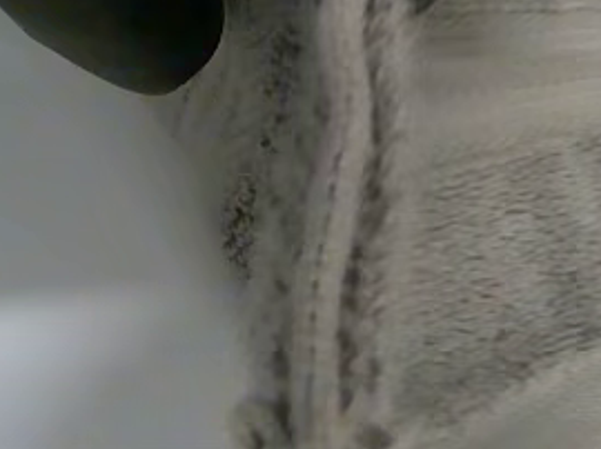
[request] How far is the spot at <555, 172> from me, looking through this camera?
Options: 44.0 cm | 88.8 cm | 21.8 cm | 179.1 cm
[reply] 21.8 cm
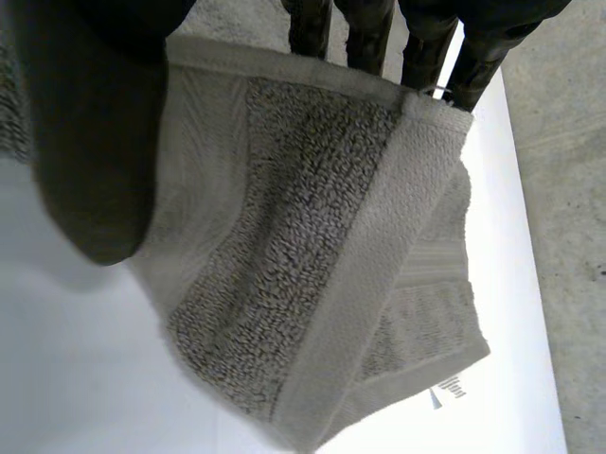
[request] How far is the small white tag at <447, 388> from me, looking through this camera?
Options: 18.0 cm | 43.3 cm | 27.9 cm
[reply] 27.9 cm
